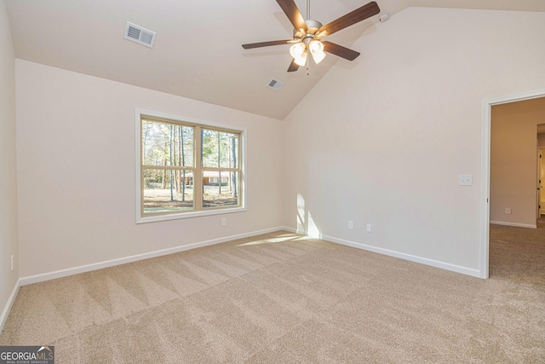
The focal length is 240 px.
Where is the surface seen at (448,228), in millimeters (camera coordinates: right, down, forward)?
(2307, 614, 3201)

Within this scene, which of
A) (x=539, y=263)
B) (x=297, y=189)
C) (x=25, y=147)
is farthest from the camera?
(x=297, y=189)

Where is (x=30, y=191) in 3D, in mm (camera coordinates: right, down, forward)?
(-2729, 105, 2748)

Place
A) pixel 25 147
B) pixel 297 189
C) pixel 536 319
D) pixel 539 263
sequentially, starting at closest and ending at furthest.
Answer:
pixel 536 319, pixel 25 147, pixel 539 263, pixel 297 189

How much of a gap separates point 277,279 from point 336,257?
1173mm

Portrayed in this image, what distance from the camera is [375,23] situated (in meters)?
3.75

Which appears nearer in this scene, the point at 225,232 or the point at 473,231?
the point at 473,231

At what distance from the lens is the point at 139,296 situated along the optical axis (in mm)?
2480

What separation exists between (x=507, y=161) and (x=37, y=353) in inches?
348

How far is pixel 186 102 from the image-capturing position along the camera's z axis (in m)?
3.97

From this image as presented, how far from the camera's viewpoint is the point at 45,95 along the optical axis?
111 inches

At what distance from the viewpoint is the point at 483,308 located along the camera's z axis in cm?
225

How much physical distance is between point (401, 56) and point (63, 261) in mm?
5258

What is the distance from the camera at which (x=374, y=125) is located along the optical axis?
3910 millimetres

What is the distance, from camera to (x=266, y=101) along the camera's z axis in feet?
15.4

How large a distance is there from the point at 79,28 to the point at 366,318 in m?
4.05

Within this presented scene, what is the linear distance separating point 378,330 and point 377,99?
3243mm

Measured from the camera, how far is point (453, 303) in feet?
7.70

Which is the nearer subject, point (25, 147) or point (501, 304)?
point (501, 304)

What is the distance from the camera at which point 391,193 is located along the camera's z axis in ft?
12.3

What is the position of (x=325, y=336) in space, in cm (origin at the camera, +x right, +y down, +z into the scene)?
(41, 118, 187)

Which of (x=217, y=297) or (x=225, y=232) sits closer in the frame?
(x=217, y=297)

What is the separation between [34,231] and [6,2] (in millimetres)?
2282
